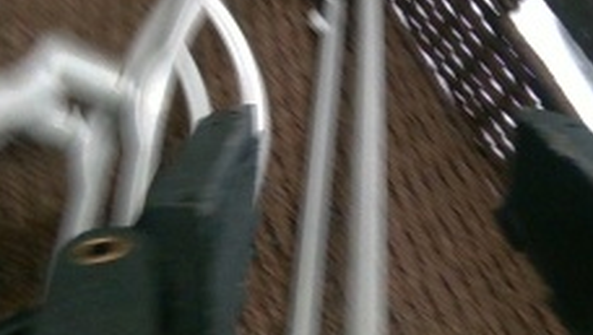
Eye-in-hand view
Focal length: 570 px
Operator: Please compare the surface at [11, 224] and the surface at [271, 157] and say which is nearer to the camera.
Robot: the surface at [11, 224]
Operator: Estimate, in the real 3D scene, the distance from the surface at [308, 16] to the surface at [373, 63].
Robot: approximately 0.045 m
Operator: What distance separates the surface at [308, 16] from the camera?
Robot: approximately 0.302 m
Operator: Please identify which of the surface at [339, 320] and the surface at [427, 136] is nearest the camera.
Robot: the surface at [339, 320]
Operator: Depth of the surface at [170, 146] from the viewer?
Robot: approximately 0.256 m
Operator: please estimate depth for the surface at [373, 63]
Robot: approximately 0.291 m
